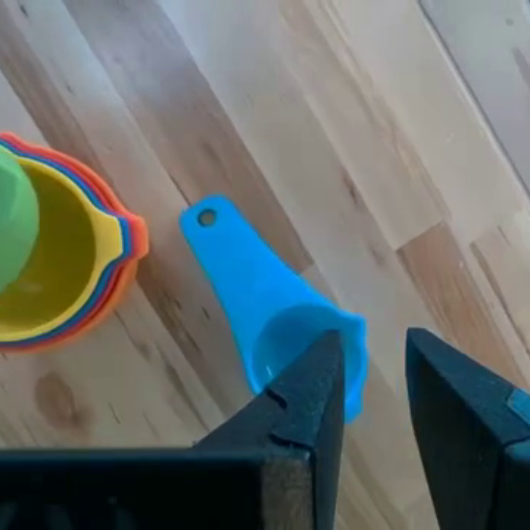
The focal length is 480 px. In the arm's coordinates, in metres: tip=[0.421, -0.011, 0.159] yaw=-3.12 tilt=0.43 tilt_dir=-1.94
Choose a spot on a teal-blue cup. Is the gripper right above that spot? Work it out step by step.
Teal-blue cup: at (274, 318)
Going straight down, the gripper lands at: (310, 311)
Offset right in the image ≈ -0.018 m
Offset up in the image ≈ -0.004 m
Image right, in the arm's axes = (cos(yaw), sin(yaw)) = (cos(-3.12), sin(-3.12)) = (-1.000, -0.022)
Image up, in the arm's axes = (-sin(yaw), cos(yaw)) = (0.022, -1.000)
Move = offset right × image right + offset up × image up = -0.018 × (-1.000, -0.022) + (-0.004) × (0.022, -1.000) = (0.018, 0.004) m
Goal = tip + move = (0.421, -0.011) + (0.018, 0.004) = (0.439, -0.007) m
Length of the move = √(0.018² + 0.004²) = 0.018 m
Lined up (within 0.02 m)? 0.018 < 0.02, so yes
